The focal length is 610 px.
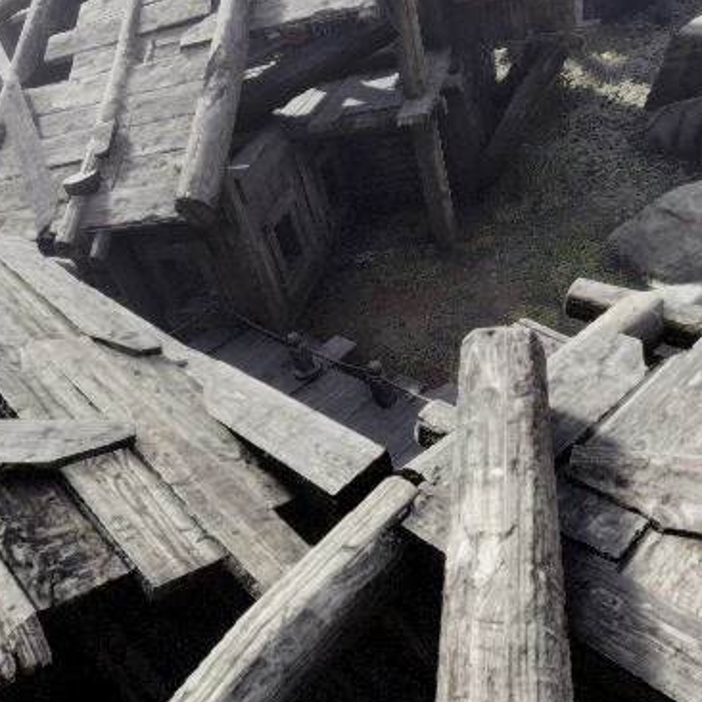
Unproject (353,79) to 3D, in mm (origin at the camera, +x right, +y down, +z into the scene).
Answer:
(81, -4978, 11760)

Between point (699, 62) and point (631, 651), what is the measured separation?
44.6ft

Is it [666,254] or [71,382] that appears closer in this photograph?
[71,382]

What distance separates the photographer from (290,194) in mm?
10767

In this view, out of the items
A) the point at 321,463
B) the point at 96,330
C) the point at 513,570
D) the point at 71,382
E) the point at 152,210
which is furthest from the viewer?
the point at 152,210

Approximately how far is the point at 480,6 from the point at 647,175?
432 centimetres

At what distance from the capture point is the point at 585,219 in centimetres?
1111

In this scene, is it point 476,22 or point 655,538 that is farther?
point 476,22

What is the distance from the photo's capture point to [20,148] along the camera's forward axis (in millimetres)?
10402

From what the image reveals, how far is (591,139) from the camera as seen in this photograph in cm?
1364

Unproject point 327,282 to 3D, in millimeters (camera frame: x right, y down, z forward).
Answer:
(-430, -1242, 11762)

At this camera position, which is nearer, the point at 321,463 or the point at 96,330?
the point at 321,463

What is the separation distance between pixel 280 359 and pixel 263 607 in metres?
7.41

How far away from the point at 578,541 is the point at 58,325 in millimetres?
3679

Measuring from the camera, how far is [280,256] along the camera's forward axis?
34.3 ft

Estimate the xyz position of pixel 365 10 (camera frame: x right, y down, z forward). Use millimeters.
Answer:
(224, -4732, 8956)

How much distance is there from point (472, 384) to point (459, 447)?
1.12 ft

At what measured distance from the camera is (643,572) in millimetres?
2266

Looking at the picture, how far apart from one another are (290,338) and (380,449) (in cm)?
551

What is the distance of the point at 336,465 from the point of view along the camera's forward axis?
10.3 ft

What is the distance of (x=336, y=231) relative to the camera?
42.0 ft

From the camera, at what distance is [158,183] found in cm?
911

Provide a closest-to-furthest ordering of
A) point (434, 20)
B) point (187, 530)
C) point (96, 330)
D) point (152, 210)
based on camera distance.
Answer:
point (187, 530), point (96, 330), point (152, 210), point (434, 20)
